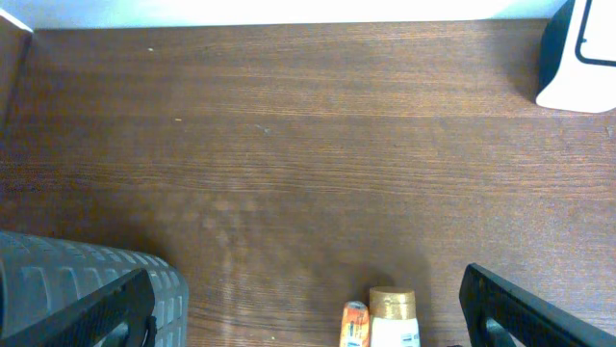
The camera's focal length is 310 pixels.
Query: In this wrist-cam shot, is the grey perforated basket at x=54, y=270 on the left or the right side of the fingers?
Result: left
Query: Please estimate how far the grey perforated basket lies ahead of the gripper tips along its pointing axis.
Result: ~6.4cm
